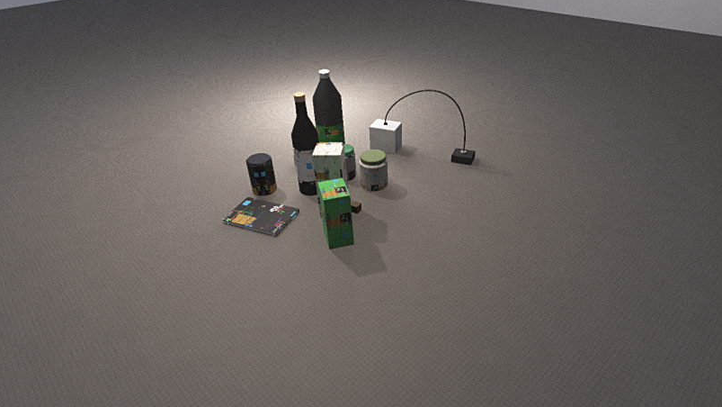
the box @ <336, 212> depth estimate: 1.10 metres
more distant: the surface at <380, 51> or the bottle @ <328, 110>: The surface at <380, 51>
estimated depth of the book @ <261, 216>: 1.27 metres
the surface at <359, 198> observed depth: 1.34 metres
